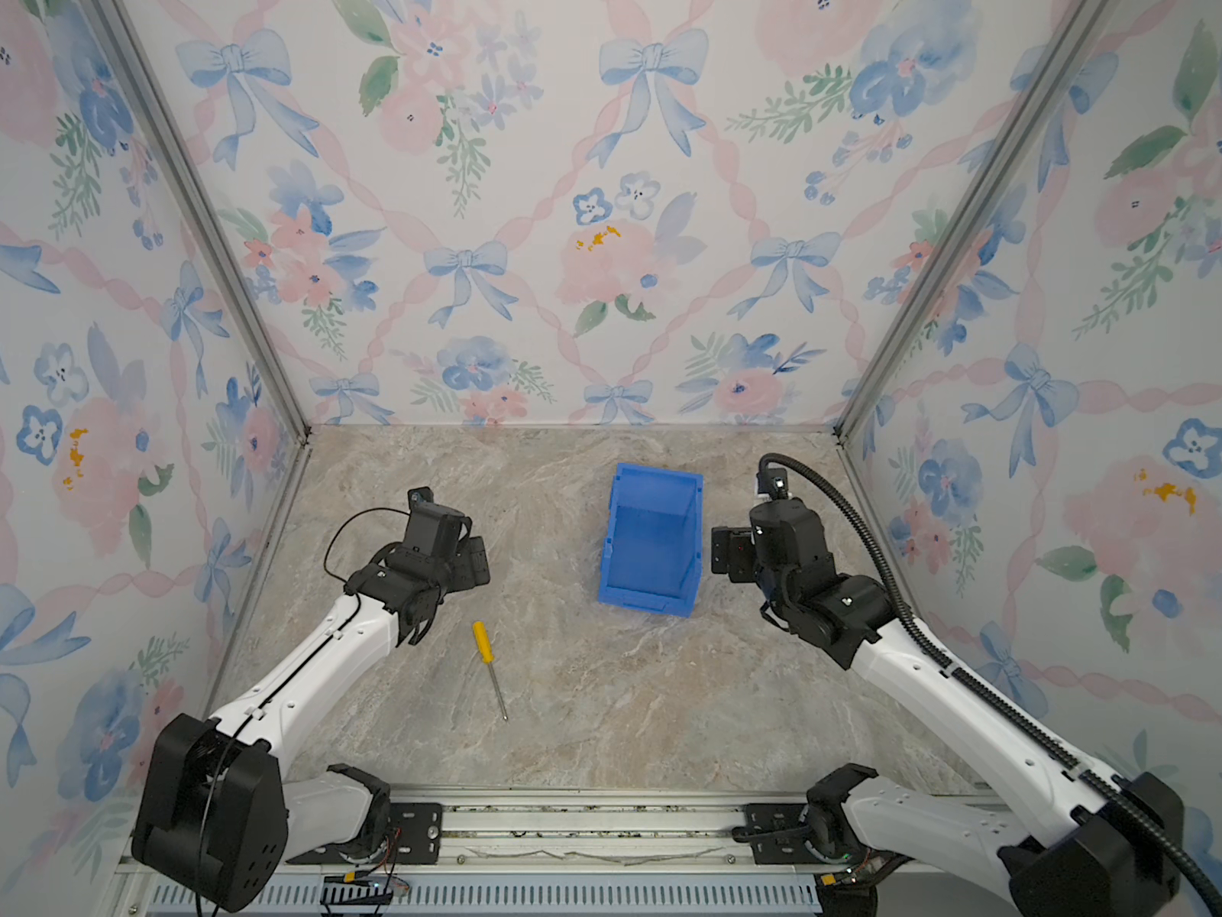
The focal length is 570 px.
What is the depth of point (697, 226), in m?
0.924
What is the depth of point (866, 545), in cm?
51.3
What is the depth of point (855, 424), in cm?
121.3
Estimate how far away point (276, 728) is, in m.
0.438
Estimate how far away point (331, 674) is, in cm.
49.2
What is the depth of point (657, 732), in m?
0.841
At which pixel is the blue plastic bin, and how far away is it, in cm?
(655, 526), 106.4 cm
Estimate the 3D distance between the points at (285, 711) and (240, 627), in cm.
62.7
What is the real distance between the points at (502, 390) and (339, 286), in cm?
36.3
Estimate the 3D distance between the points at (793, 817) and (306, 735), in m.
0.655
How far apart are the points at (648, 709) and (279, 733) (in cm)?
57.8
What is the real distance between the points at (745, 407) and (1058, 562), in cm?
59.7
